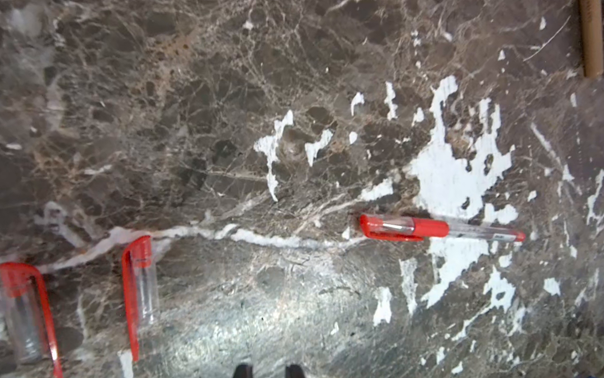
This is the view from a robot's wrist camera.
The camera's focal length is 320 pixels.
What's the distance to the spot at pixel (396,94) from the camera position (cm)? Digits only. 19.9
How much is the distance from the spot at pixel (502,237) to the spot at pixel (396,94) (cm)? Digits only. 12.8
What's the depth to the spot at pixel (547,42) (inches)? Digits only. 10.5
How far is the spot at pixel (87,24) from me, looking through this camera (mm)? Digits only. 121
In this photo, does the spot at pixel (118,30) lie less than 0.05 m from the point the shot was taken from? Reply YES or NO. NO
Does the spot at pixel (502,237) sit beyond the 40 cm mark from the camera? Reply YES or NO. NO
